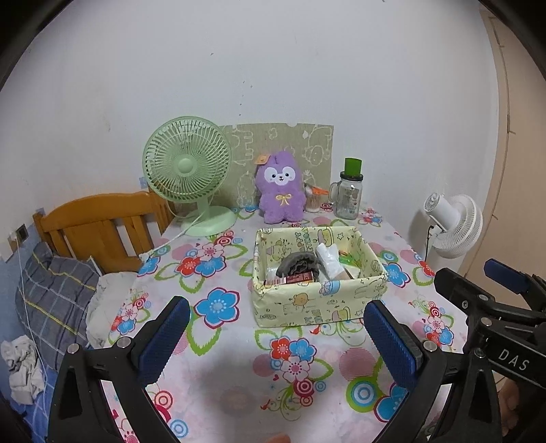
What is the distance between the camera and point (254, 112)?
Roughly 22.3in
Is distance camera to point (343, 377) smaller than 20in? Return a boolean.
True
Give me the depth of point (263, 101).
Roughly 21.5in
